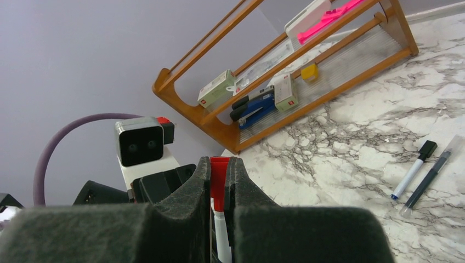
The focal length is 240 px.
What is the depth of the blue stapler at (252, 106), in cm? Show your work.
Real size ≈ 15.2 cm
Edge pixels: (233, 120), (274, 93)
Size in the image = √((274 - 233)² + (120 - 93)²) = 49 px
Depth = focal length · real size / size in the image = 240 · 15.2 / 49 = 74.4 cm
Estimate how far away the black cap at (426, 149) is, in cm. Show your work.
Real size ≈ 3.2 cm
Edge pixels: (420, 159), (433, 141)
Size in the image = √((433 - 420)² + (159 - 141)²) = 22 px
Depth = focal length · real size / size in the image = 240 · 3.2 / 22 = 34.9 cm
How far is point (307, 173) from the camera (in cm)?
49.1
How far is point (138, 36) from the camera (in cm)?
64.8
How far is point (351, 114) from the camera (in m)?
0.50
